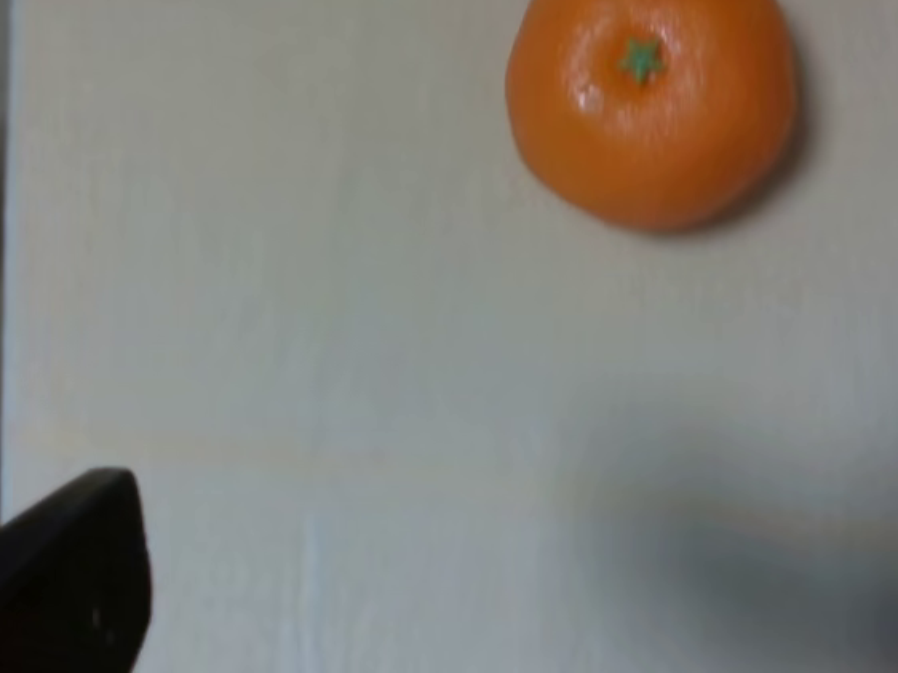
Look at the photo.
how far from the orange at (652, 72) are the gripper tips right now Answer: 14.4 centimetres.
